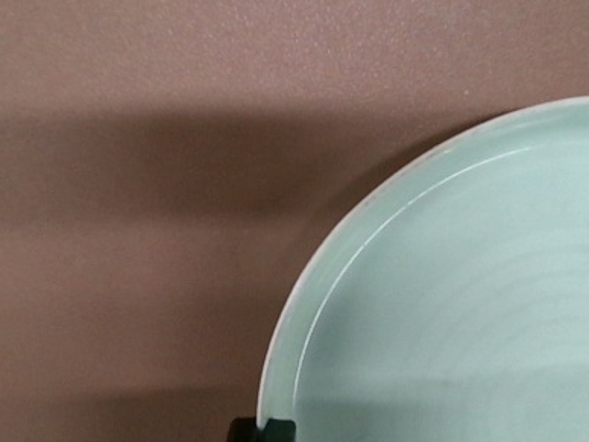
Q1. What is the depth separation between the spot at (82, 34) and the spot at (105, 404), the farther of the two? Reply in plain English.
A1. The depth of the spot at (105, 404) exceeds that of the spot at (82, 34) by 0.023 m.

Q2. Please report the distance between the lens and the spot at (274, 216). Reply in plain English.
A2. Measured from the camera, the spot at (274, 216) is 0.164 m away.

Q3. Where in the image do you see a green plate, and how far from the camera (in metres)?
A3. (551, 365), 0.171 m

